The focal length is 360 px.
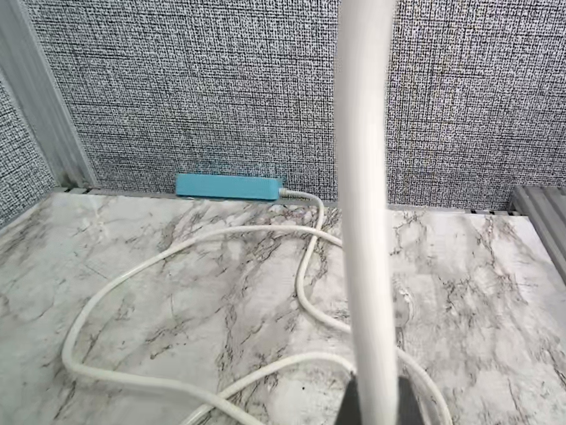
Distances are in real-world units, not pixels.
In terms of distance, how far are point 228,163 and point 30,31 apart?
283mm

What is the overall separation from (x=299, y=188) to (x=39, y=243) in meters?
0.324

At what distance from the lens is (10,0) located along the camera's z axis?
1.722 feet

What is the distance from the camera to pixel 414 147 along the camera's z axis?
51.4cm

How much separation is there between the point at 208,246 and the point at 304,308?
0.491 ft

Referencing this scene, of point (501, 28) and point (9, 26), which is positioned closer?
point (501, 28)

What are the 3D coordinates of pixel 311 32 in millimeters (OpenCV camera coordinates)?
(41, -224, 465)

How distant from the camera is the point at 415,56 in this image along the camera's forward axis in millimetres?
447

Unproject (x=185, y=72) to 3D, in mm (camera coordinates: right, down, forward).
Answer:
(-128, -184, 535)

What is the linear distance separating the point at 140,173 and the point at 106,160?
0.167 feet

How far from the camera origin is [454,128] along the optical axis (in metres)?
0.484

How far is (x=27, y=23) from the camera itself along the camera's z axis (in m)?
0.541

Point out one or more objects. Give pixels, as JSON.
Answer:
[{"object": "white cord", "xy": [364, 144]}]

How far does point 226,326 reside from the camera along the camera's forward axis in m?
0.367

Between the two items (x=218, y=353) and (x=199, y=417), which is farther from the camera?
(x=218, y=353)

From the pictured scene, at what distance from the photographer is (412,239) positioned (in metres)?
0.433

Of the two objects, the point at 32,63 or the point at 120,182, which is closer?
the point at 32,63

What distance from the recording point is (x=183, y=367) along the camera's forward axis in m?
0.339
